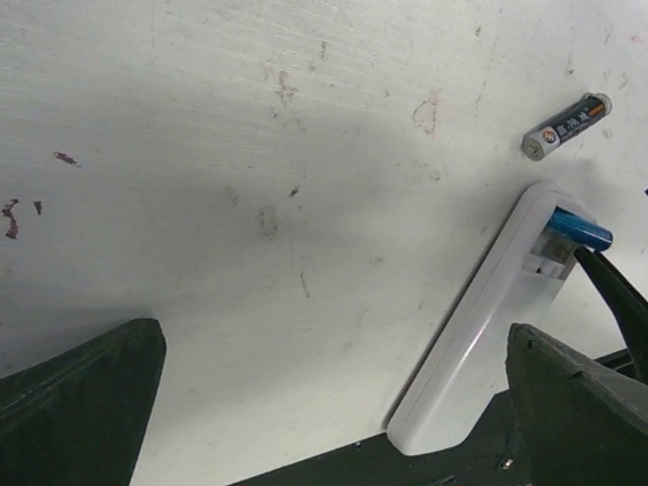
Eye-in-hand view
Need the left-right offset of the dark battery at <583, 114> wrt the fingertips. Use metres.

Maybe 0.09 metres to the right.

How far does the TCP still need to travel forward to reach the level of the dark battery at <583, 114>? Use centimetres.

Looks like 10 centimetres.

